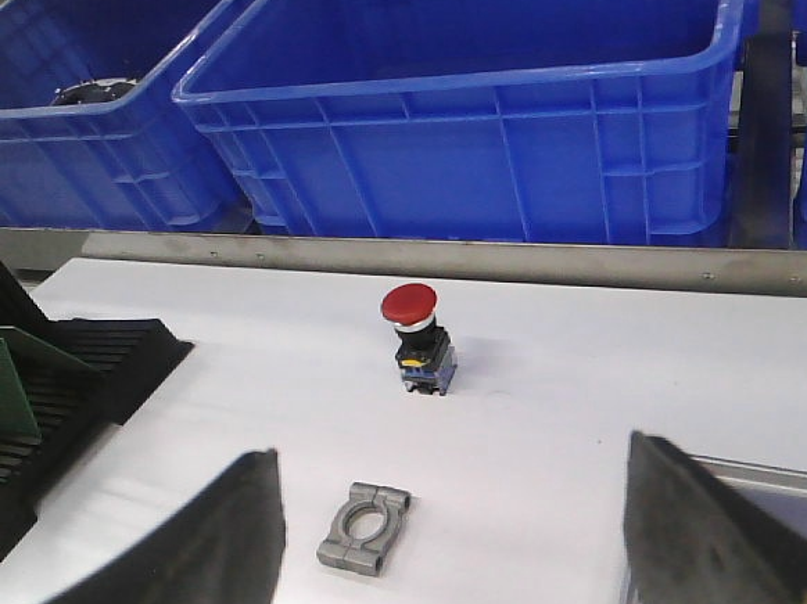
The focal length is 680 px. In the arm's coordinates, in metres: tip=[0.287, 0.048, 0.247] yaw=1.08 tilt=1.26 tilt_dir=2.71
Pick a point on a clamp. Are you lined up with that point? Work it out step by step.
Clamp: pixel (358, 554)
Going straight down, the gripper lands: below the image
Error right in the image ~ -0.095 m
Error up in the image ~ 0.143 m
Image right, in the arm's axes = (cos(yaw), sin(yaw)) = (cos(1.08), sin(1.08)) = (0.471, 0.882)
Image up, in the arm's axes = (-sin(yaw), cos(yaw)) = (-0.882, 0.471)
Move = error right * image right + error up * image up = -0.095 * (0.471, 0.882) + 0.143 * (-0.882, 0.471) = (-0.171, -0.016) m
Target = tip + move = (0.287, 0.048) + (-0.171, -0.016) = (0.116, 0.032) m
Distance to move = sqrt((-0.171)**2 + (-0.016)**2) = 0.172 m
Lined up (within 0.02 m)? 0.172 >= 0.02, so no
